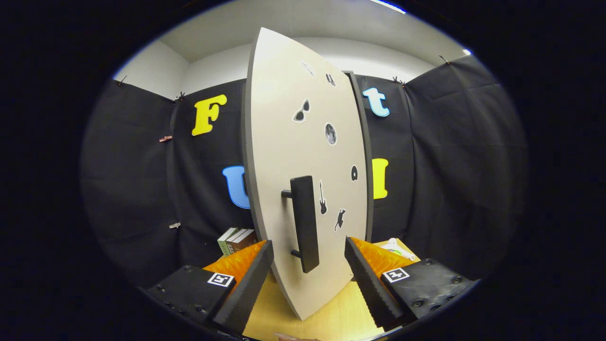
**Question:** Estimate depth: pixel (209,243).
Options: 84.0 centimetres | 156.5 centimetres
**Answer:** 84.0 centimetres

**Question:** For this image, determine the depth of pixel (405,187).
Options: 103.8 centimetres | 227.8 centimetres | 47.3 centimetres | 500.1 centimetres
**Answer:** 103.8 centimetres

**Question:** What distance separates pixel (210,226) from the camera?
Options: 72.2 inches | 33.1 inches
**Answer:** 33.1 inches

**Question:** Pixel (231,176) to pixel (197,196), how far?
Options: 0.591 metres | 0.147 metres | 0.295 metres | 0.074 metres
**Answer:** 0.295 metres

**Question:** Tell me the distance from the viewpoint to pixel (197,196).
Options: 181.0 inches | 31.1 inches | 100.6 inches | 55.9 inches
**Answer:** 31.1 inches

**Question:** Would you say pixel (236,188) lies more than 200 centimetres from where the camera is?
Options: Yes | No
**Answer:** No

